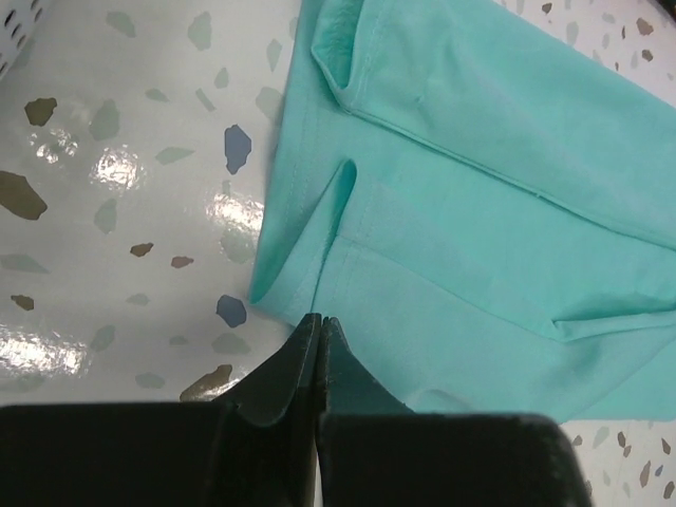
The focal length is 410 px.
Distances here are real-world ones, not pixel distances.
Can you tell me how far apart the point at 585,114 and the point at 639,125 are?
0.061 meters

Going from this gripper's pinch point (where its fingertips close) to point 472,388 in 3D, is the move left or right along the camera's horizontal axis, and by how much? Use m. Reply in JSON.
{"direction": "right", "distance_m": 0.077}

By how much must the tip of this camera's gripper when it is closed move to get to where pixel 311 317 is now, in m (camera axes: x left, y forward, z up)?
(0.003, -0.009, 0.004)

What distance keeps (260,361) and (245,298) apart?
0.031 meters

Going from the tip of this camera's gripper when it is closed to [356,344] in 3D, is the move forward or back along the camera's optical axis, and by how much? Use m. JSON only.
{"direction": "forward", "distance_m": 0.049}

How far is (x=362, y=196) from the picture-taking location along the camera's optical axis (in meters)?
0.203

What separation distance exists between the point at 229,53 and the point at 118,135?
61mm

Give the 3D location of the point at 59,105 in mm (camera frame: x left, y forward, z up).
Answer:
(110, 157, 59)

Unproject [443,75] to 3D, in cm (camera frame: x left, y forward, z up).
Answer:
(-5.0, 20.8, 9.2)

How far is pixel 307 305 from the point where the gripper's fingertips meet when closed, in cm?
4.4

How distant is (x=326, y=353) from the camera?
104 mm

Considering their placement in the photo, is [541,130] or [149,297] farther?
[541,130]

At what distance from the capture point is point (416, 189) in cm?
22.6

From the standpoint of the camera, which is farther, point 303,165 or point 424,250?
point 424,250

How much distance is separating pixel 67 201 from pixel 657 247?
38.8 centimetres

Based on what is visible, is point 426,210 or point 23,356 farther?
point 426,210

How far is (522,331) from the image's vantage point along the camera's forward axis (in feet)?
0.812

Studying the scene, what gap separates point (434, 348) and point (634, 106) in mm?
243

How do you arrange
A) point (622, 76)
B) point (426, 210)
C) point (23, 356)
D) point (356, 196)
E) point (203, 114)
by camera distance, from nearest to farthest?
point (23, 356) → point (203, 114) → point (356, 196) → point (426, 210) → point (622, 76)

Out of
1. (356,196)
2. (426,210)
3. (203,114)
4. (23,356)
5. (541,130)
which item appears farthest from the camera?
(541,130)

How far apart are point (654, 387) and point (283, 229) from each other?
0.289 m

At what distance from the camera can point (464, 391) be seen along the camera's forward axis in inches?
8.62

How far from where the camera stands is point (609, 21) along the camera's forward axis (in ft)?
0.961

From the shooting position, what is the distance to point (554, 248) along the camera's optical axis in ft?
0.883

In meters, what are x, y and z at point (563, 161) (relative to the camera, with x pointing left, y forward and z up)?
(-0.140, 0.262, 0.062)

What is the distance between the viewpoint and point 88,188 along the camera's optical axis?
0.162 metres

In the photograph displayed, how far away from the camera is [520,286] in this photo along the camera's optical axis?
257 millimetres
